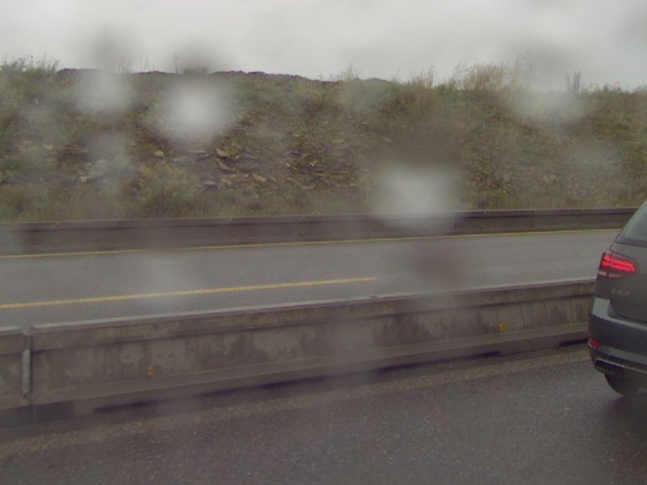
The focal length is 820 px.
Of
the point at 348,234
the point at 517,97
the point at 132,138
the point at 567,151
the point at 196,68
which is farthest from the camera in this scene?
the point at 517,97

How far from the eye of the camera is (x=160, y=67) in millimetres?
26203

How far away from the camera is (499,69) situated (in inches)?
1410

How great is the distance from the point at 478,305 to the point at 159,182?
43.0 ft

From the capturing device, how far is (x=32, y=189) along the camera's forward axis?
1885 cm

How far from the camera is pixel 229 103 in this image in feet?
85.0

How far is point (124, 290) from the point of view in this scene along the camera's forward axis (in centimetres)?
866

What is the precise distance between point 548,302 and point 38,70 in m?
20.9

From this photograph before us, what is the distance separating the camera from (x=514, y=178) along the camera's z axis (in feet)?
93.1

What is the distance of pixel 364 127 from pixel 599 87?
1903 cm

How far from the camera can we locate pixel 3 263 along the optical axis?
33.5 ft

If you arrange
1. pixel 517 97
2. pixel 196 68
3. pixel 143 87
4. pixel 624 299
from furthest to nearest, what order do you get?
pixel 517 97 > pixel 196 68 > pixel 143 87 > pixel 624 299

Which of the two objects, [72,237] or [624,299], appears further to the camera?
[72,237]

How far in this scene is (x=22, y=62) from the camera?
911 inches

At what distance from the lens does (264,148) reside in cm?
2399

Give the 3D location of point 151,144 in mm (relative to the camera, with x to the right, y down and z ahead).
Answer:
(-4771, -2597, 22311)

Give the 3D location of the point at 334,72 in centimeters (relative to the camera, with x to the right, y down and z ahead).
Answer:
(44, -662, 3294)

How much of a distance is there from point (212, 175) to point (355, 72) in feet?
33.8

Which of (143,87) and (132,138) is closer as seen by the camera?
(132,138)

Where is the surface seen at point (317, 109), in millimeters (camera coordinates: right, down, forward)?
(-223, -4330, 27788)

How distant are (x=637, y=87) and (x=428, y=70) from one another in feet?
45.4

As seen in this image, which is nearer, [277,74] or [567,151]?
[277,74]

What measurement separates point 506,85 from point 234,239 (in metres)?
23.9
